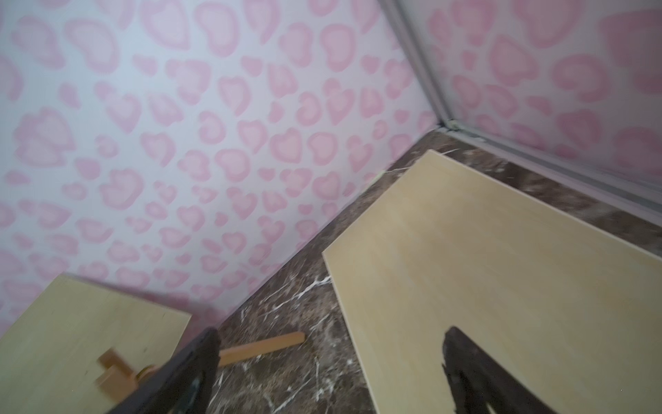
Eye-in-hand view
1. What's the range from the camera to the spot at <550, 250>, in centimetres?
24.8 cm
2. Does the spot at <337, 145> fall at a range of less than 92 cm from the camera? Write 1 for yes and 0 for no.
1
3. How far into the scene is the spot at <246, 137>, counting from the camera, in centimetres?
47.5 cm
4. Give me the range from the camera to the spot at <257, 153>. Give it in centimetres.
49.4 cm
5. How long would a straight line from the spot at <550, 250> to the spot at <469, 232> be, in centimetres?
8.1 cm
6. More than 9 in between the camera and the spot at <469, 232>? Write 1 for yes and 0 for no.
1
